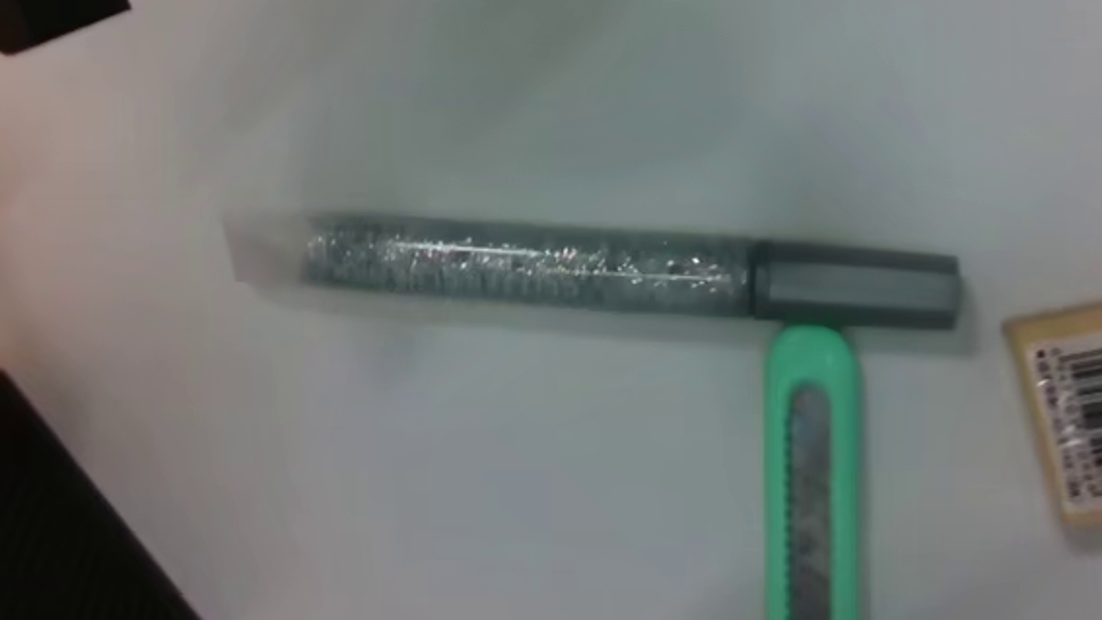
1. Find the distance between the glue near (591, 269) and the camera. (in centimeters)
I'd estimate 20.4 centimeters.
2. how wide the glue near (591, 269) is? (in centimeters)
roughly 1.4 centimeters
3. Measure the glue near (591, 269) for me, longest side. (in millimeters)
close to 135 millimeters
